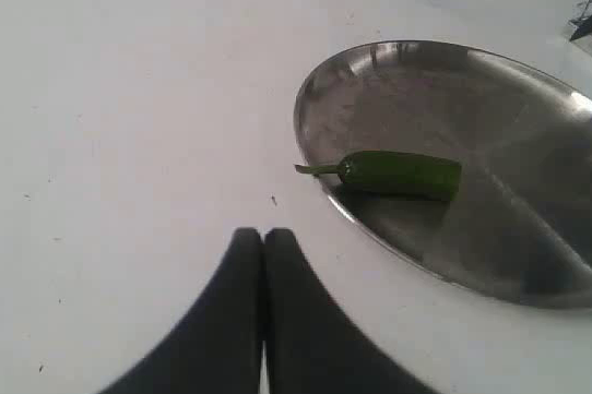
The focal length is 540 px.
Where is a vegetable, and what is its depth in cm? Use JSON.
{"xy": [399, 172], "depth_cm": 32.4}
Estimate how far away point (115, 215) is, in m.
0.29
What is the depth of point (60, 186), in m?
0.31
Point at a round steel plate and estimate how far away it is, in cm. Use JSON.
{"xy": [520, 128], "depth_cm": 40.8}
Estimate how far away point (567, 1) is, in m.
0.63
